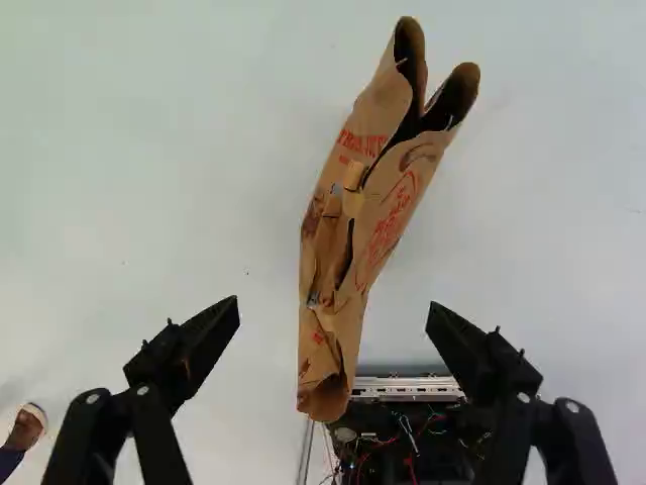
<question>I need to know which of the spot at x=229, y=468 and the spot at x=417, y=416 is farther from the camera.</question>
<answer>the spot at x=229, y=468</answer>
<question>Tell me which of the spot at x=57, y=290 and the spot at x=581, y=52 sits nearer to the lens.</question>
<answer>the spot at x=581, y=52</answer>
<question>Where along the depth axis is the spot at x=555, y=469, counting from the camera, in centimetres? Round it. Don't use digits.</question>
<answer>nine centimetres</answer>
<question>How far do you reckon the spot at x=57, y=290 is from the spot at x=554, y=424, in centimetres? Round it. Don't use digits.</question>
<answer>one hundred eleven centimetres</answer>
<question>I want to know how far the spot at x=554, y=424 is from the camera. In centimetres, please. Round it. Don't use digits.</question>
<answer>ten centimetres</answer>
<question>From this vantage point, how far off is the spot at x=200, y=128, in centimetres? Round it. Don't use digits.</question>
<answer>fifty centimetres</answer>
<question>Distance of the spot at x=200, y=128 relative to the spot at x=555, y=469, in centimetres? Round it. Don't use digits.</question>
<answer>sixty-five centimetres</answer>
